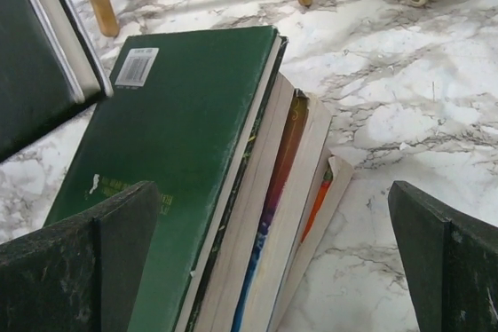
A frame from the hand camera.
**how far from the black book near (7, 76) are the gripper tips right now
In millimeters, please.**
About 121 mm.

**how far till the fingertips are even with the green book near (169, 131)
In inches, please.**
About 3.0 in.

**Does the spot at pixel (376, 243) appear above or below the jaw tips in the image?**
Below.

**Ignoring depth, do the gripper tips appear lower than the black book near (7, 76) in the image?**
Yes.

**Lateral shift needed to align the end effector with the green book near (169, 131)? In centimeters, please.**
Left 6.6 cm.

